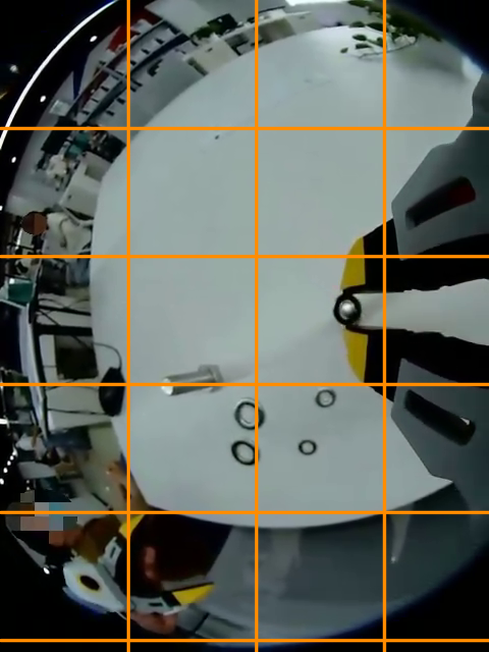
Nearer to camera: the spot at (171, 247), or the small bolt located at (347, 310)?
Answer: the small bolt located at (347, 310)
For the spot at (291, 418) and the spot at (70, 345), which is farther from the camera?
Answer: the spot at (70, 345)
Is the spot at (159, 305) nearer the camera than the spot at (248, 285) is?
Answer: no
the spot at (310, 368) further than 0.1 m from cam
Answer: yes
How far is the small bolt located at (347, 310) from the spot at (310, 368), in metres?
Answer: 0.086 m
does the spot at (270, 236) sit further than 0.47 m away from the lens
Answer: no
